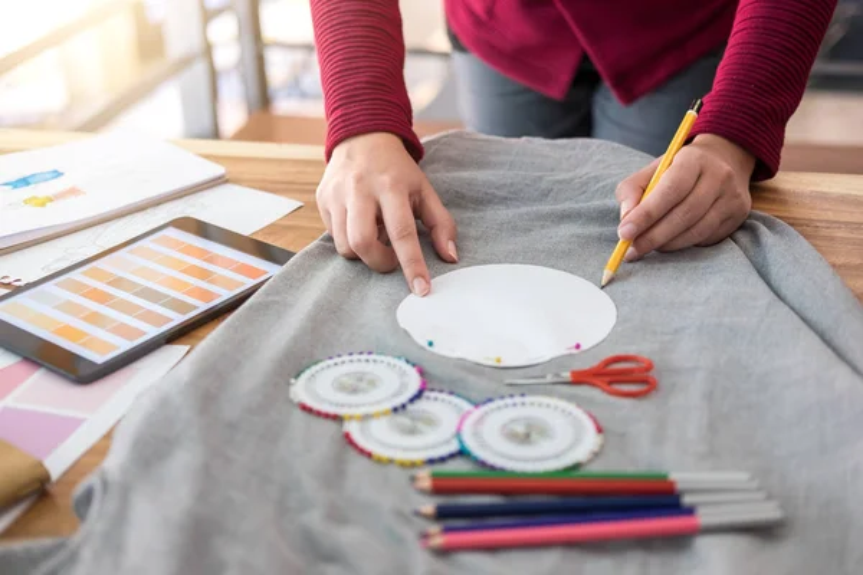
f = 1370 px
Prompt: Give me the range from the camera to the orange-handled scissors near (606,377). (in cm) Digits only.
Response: 84.6

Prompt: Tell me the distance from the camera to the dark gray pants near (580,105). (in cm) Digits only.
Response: 140.8

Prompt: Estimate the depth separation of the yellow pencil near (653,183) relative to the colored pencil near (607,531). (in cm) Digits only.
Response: 31.8

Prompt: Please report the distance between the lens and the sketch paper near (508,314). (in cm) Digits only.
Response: 92.8

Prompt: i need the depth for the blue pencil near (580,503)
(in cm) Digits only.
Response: 73.6

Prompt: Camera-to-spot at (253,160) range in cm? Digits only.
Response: 127.7

